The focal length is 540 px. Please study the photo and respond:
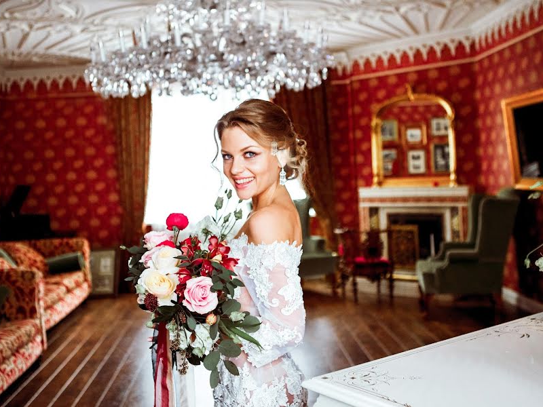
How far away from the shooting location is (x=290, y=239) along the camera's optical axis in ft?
5.06

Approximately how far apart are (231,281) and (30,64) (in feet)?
23.6

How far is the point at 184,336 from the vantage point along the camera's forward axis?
1.35 m

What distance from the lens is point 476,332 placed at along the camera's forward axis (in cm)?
162

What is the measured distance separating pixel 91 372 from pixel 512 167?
463 cm

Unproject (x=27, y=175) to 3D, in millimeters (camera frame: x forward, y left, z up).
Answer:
(7685, 3527, 407)

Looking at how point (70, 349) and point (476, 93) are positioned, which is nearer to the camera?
point (70, 349)

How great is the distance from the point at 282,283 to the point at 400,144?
6.12m

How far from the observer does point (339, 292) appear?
7.04 m

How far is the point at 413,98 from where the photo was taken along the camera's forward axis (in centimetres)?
710

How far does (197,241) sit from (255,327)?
0.27 metres

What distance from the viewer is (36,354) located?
4258 mm

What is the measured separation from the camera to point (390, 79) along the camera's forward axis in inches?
288

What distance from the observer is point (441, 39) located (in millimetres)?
6861

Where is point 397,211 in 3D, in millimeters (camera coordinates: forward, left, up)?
(7169, -1677, -104)

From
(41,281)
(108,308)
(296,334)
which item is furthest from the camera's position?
(108,308)

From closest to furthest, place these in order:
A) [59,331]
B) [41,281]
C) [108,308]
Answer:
[41,281]
[59,331]
[108,308]

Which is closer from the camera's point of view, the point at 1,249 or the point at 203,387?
the point at 203,387

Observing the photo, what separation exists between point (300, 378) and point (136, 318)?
4645 mm

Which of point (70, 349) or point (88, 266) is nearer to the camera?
point (70, 349)

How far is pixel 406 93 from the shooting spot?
7.14m

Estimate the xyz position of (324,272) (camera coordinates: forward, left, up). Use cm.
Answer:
(660, -65, -85)

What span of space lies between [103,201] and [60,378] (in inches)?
155
